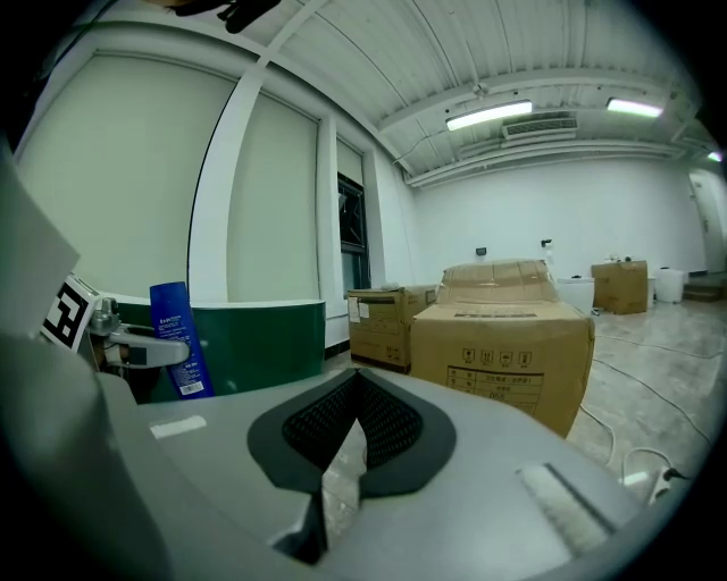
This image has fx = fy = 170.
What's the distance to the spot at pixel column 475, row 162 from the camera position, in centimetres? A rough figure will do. Its depth is about 211 centimetres.
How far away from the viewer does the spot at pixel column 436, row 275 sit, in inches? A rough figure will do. Roughly 116 inches from the viewpoint.
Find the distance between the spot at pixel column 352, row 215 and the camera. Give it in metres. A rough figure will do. Its depth is about 2.23 metres.
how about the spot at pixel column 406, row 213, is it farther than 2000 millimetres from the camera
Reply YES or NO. YES
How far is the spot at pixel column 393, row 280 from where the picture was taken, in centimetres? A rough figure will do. The spot at pixel column 393, row 280 sits about 214 centimetres away.
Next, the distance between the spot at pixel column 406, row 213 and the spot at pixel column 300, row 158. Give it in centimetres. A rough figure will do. approx 185 centimetres
